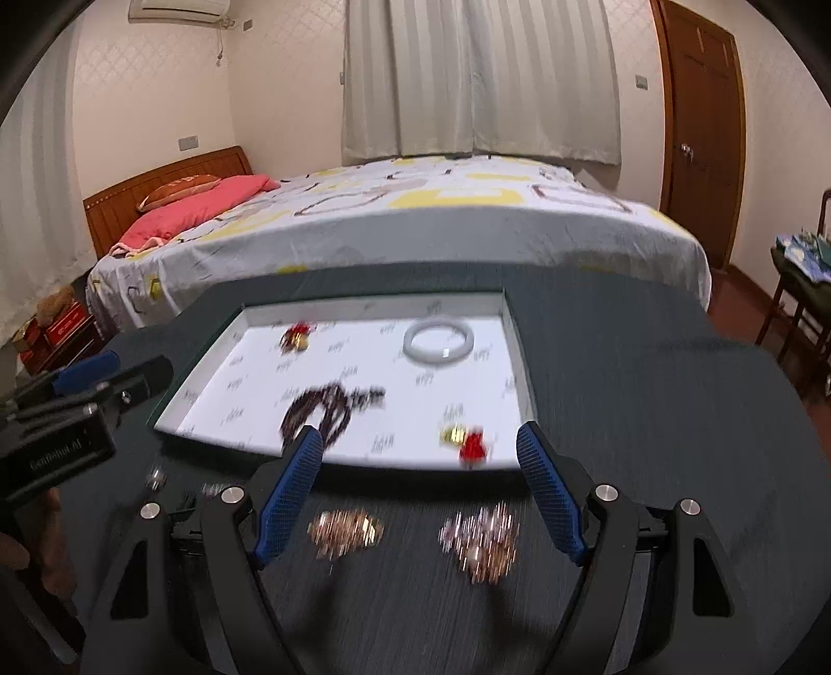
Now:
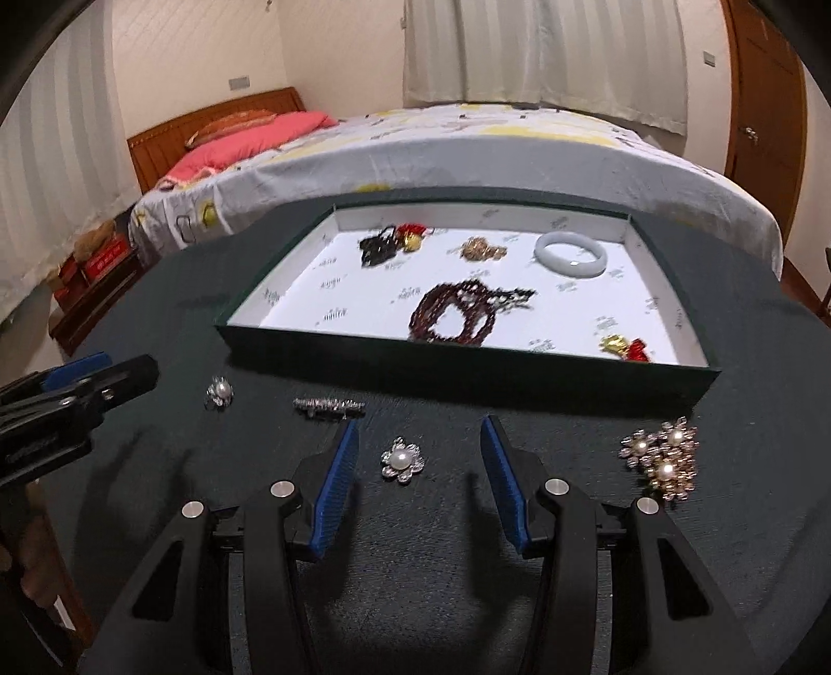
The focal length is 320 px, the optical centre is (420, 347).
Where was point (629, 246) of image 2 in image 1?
[504, 321]
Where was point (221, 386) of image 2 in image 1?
[156, 473]
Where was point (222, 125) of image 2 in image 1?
[169, 190]
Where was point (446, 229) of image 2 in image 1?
[334, 322]
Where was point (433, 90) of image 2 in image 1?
[369, 147]
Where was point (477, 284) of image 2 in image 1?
[337, 389]
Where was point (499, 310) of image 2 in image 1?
[355, 411]
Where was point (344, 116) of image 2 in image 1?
[287, 176]
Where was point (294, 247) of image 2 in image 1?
[207, 351]
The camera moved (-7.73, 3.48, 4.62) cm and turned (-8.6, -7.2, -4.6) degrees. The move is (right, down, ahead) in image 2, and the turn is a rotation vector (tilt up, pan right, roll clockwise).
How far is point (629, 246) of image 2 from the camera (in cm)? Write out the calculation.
Match in image 1: (504, 321)
Lens distortion: too large to triangulate
Depth ≈ 25.7 cm
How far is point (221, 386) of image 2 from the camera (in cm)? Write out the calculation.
Match in image 1: (156, 473)
Lens distortion: too large to triangulate
Depth ≈ 18.2 cm
